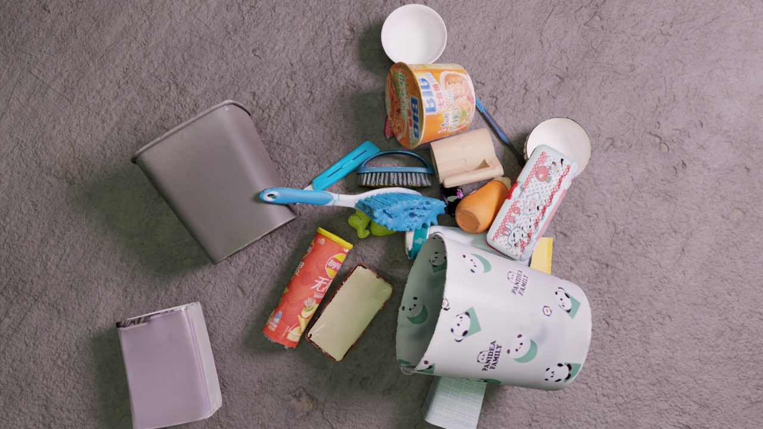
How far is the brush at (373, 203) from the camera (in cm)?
91.6
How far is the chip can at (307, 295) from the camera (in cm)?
98.7
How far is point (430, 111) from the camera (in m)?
0.906
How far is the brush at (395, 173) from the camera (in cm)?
100.3
